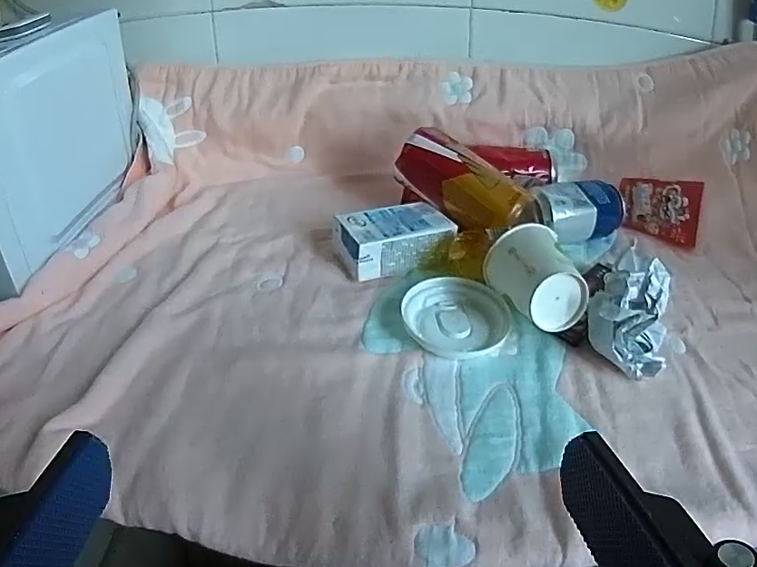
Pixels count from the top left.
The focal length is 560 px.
[request] Is the white plastic lid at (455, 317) the wrong answer to 'which is more to the right in this image, the white plastic lid or the red snack packet at (656, 207)?'
[reply] Yes.
[request] If a robot sorting these two by position mixed up its rule and ordered them right-to-left instead of left-to-right, which comes first, the white plastic lid or the red snack packet at (656, 207)?
[reply] The red snack packet.
